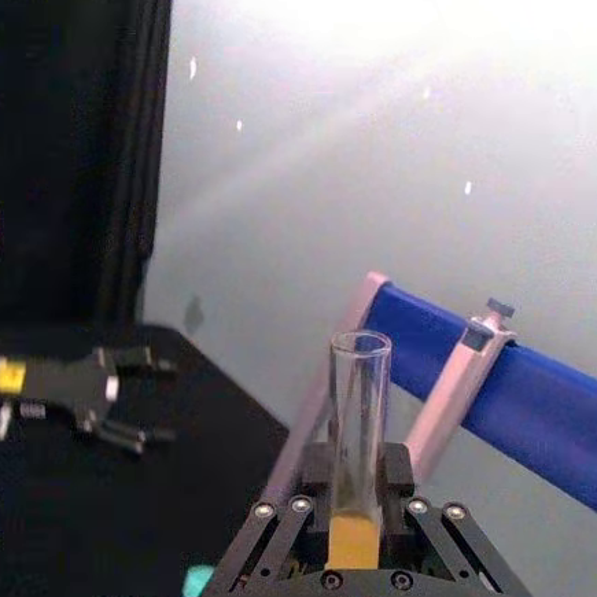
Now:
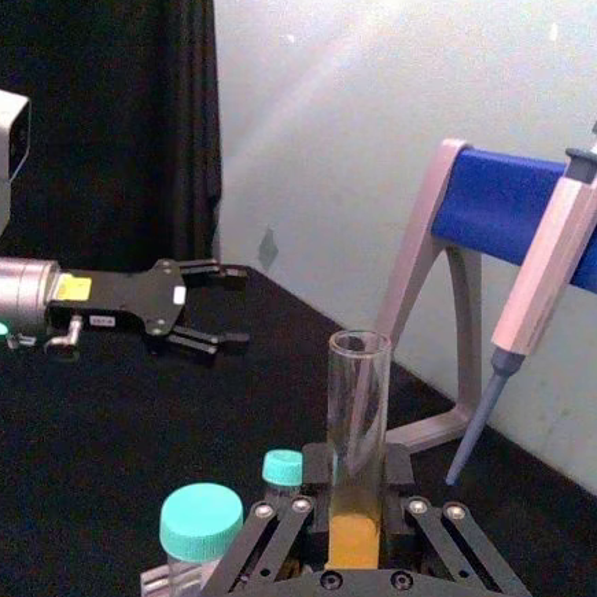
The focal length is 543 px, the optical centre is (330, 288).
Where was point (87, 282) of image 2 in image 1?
[20, 371]
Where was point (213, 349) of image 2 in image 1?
[141, 447]
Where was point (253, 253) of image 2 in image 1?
[178, 315]
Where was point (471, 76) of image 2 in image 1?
[397, 206]
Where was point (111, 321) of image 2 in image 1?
[41, 411]
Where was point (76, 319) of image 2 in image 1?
[6, 408]
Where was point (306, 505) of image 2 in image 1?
on the gripper
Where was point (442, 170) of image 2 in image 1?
[366, 298]
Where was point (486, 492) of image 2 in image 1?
hidden
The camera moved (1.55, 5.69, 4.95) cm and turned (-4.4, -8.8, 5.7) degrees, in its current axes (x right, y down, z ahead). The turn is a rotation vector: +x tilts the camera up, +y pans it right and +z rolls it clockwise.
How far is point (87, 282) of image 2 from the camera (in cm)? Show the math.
Match in image 1: (20, 371)
Lens distortion: small
With the camera's turn undone = (20, 371) rotated by (4.4, 8.8, -5.7) degrees = (132, 348)
Parallax in y = 348 − 282 = 66 px
Pixels from centre = 348 − 288 = 60 px
Depth = (focal length × move down − pixels from centre × move ahead) ÷ parallax = (543 × 5.69 − 60 × 4.95) ÷ 66 = (3089.67 − 297) ÷ 66 = 2792.67 ÷ 66 = 42.3 cm
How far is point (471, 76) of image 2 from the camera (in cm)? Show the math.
Match in image 1: (397, 206)
Lens distortion: small
With the camera's turn undone = (397, 206) rotated by (4.4, 8.8, -5.7) degrees = (474, 149)
Parallax in y = 149 − 76 = 73 px
Pixels from centre = 149 − 288 = -139 px
Depth = (focal length × move down − pixels from centre × move ahead) ÷ parallax = (543 × 5.69 − (-139) × 4.95) ÷ 73 = (3089.67 − (-688.05)) ÷ 73 = 3777.72 ÷ 73 = 51.7 cm
